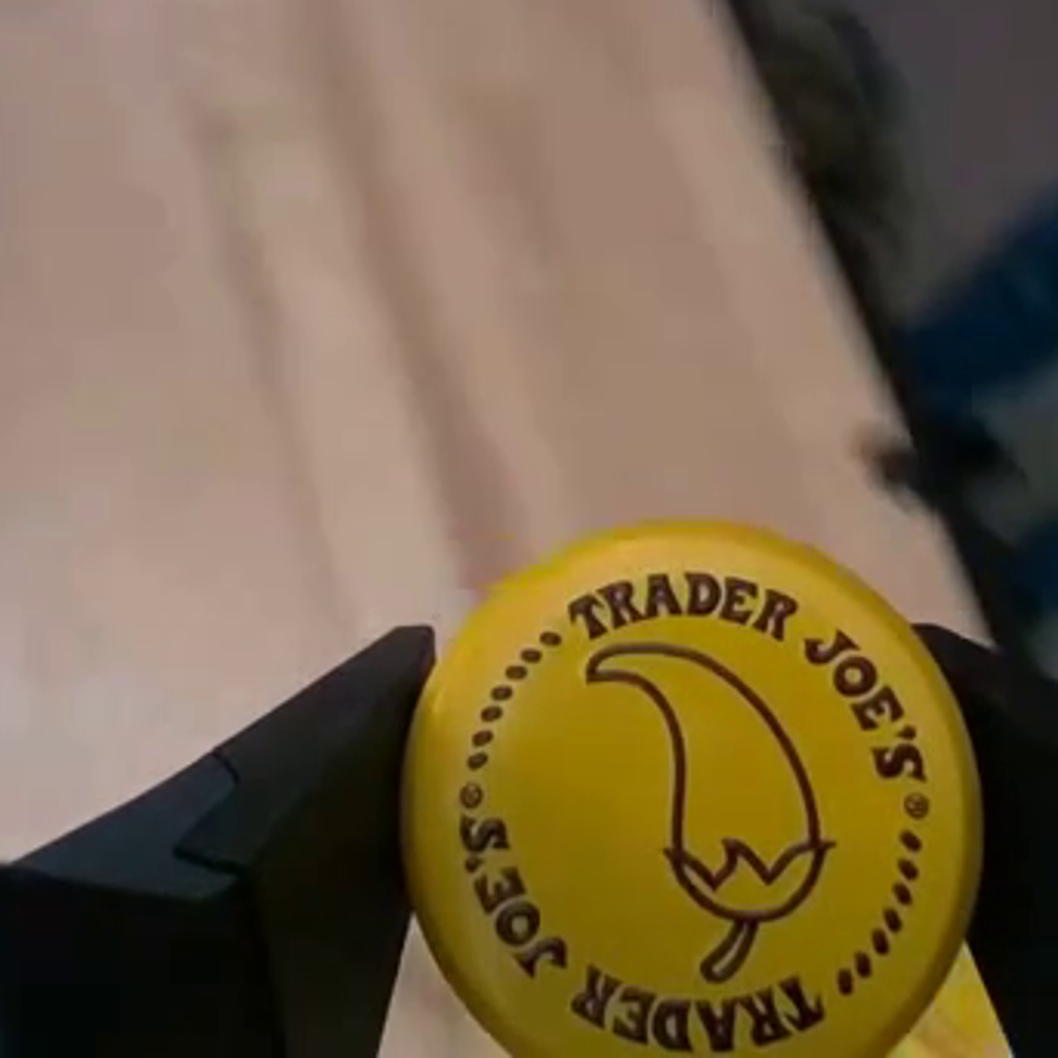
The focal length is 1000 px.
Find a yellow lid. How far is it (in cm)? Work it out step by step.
Position in the image: (692, 788)
Opposite edges: (402, 789), (979, 789)
Span in the image = 979 − 402 = 577 px
Real span ≈ 4.7 cm
Distance from the camera = focal length × real span / span in the image = 1000 × 4.7 / 577 = 8.1 cm
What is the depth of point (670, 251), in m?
0.407
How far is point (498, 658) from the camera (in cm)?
8.5
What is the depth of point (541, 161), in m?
0.408
